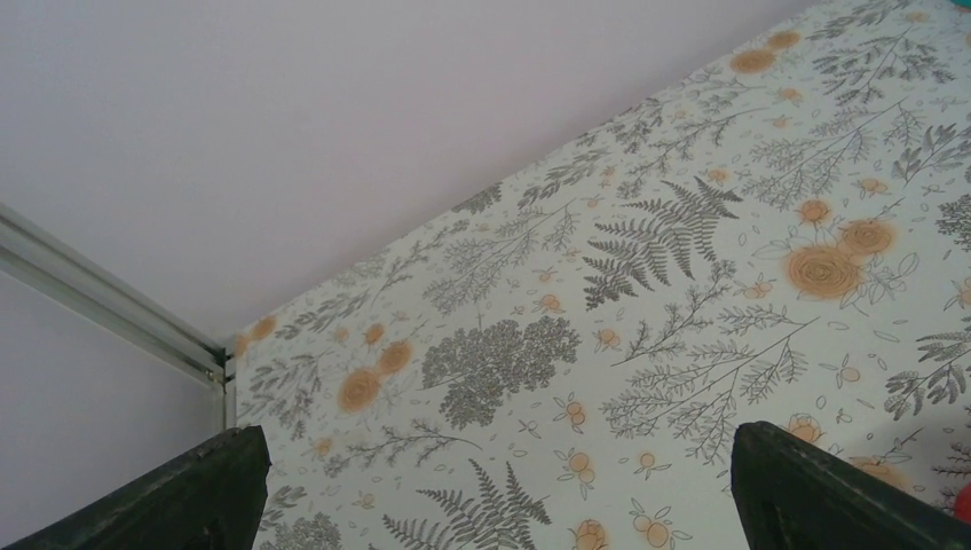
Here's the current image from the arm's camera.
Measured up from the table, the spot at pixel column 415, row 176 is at 4.6 centimeters.
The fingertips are 23.6 centimeters off the table.
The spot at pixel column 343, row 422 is 0.0 centimeters above the table.
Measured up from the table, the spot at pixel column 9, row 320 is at 16.4 centimeters.
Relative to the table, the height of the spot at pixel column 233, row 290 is 3.7 centimeters.
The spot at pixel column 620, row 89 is 1.6 centimeters above the table.
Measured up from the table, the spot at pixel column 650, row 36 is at 5.3 centimeters.
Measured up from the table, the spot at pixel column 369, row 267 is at 0.0 centimeters.
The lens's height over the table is 32.6 centimeters.
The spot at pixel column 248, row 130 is 16.4 centimeters above the table.
